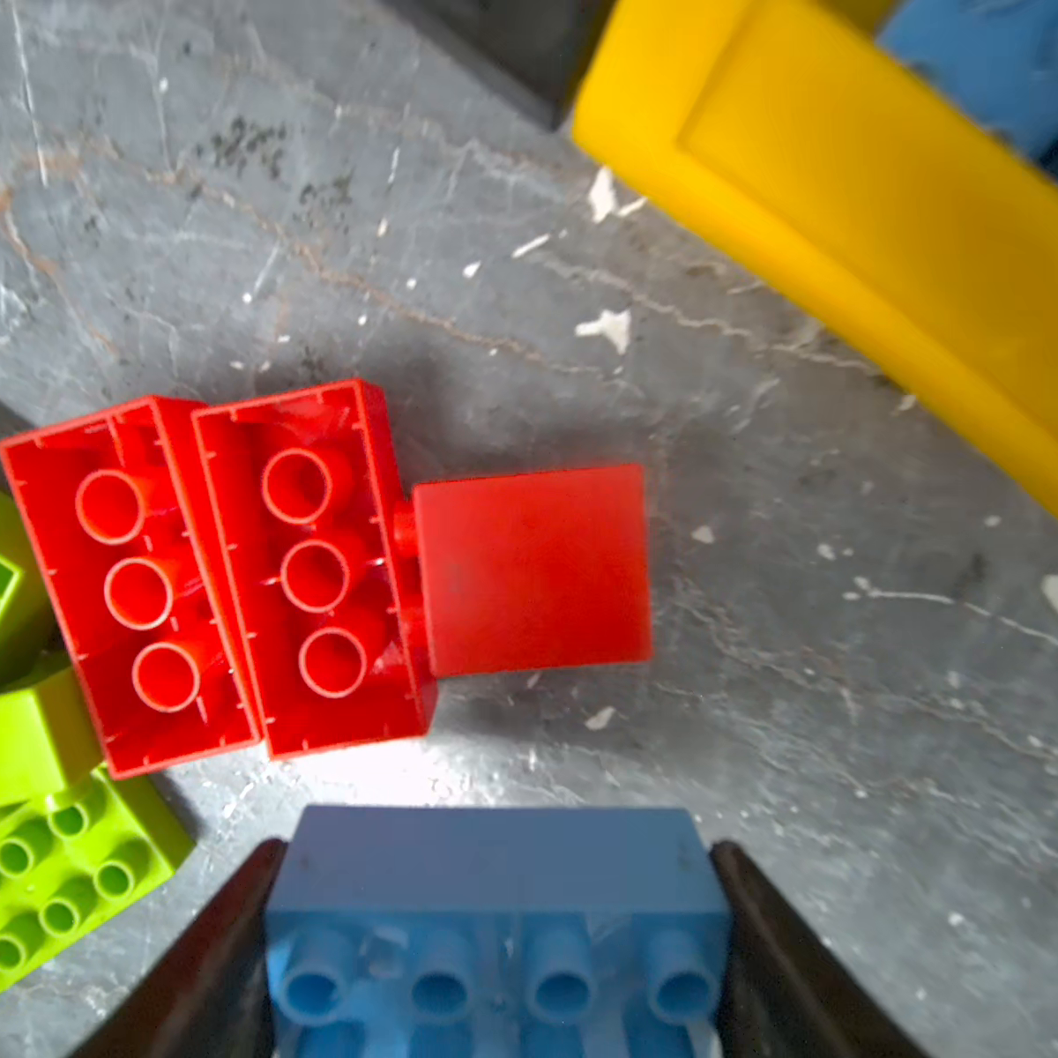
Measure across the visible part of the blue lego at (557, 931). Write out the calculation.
Actual size: about 6.1 cm
Endpoints: (267, 931), (728, 931)
Size in pixels = 728 - 267 = 461 px
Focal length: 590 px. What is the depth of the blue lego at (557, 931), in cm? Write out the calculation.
Distance from the camera = focal length * actual size / size in pixels = 590 * 6.1 / 461 = 7.8 cm
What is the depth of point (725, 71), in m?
0.078
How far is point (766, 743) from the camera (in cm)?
13.5
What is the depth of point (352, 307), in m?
0.125
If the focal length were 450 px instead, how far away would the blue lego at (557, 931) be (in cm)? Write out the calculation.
Distance from the camera = focal length * actual size / size in pixels = 450 * 6.1 / 461 = 6.0 cm
